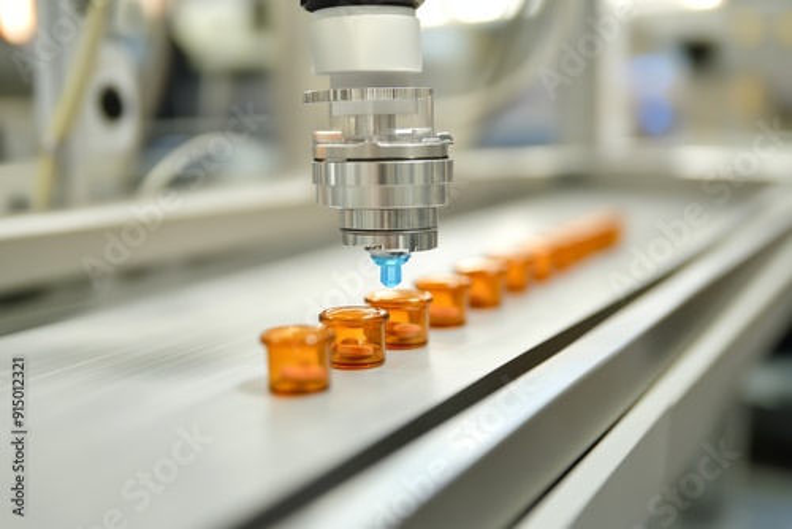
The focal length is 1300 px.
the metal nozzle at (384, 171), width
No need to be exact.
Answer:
approx. 5 centimeters
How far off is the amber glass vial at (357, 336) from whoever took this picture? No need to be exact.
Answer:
approx. 52 centimeters
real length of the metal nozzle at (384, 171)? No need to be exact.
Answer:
approx. 7 centimeters
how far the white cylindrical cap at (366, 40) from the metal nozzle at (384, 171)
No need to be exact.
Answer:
approx. 5 centimeters
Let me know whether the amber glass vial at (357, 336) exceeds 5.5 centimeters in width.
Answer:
no
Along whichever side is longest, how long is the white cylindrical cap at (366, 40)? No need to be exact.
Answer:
approx. 4 centimeters
